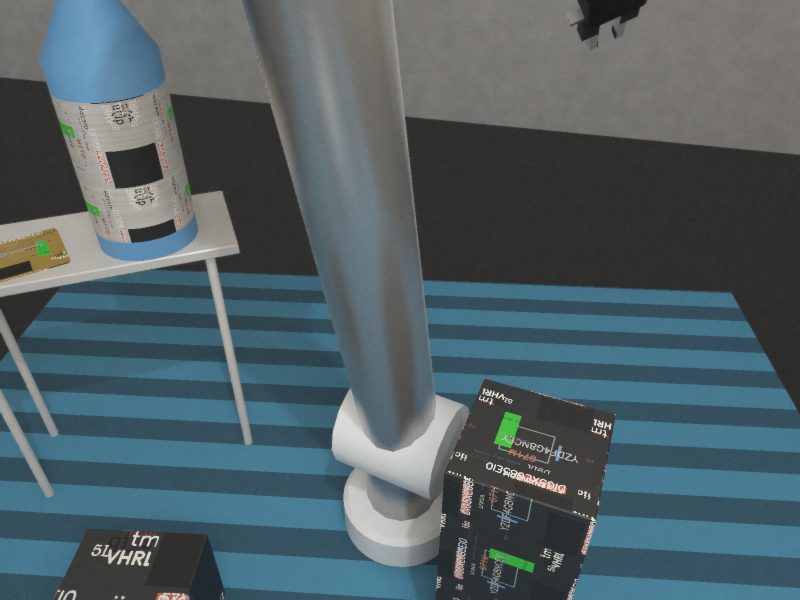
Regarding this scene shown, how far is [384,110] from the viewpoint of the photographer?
0.831ft

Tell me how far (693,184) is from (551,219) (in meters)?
0.754

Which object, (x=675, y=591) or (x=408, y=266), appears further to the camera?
(x=675, y=591)

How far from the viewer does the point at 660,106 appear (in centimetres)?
317.5

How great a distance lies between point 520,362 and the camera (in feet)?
2.248

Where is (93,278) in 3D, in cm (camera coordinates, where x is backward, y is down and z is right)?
(-44.6, -1.5, -20.9)

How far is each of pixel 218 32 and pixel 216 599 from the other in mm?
3557

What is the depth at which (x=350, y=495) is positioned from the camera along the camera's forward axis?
0.512m

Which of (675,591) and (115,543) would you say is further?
(675,591)

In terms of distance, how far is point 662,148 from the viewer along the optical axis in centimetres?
320.5

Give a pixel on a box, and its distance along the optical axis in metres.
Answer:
(521,496), 0.320 metres

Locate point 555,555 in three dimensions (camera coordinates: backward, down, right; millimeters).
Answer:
(-336, 131, 80)

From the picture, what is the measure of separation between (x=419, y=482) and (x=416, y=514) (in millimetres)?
68

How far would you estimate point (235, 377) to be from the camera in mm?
546

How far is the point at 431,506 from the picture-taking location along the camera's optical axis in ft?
1.655

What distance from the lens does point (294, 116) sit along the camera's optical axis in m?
0.248

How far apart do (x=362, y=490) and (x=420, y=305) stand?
225mm

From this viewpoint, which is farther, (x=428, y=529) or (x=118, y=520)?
(x=118, y=520)
